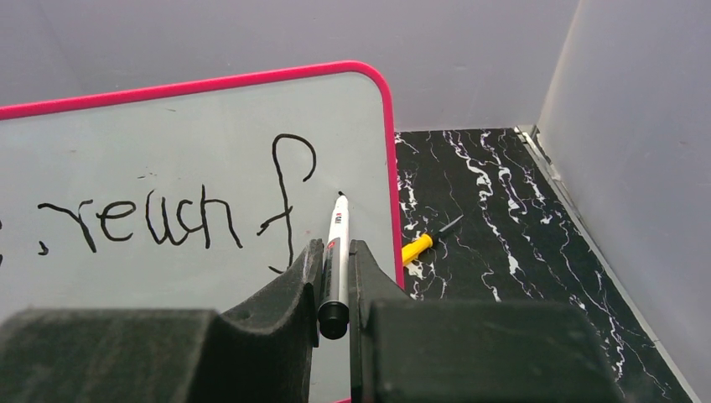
### The point at (448,91) vs the point at (49,184), which is nearer the lens? Tell me briefly.
The point at (49,184).

### Which has more distance from the camera: the point at (227,240) or the point at (38,81)? Tell me briefly.
The point at (38,81).

### please estimate depth for the point at (23,281)
Answer in a sentence.
It's 8.3 inches away.

### is the point at (202,197) further away than 5.6 inches from cam
Yes.

### Quick one: depth of the point at (366,203)? Answer in a sentence.
The depth is 9.8 inches.

### What's the spatial distance between the point at (227,240) and the point at (23,281)? Tell me briefly.
approx 4.6 inches

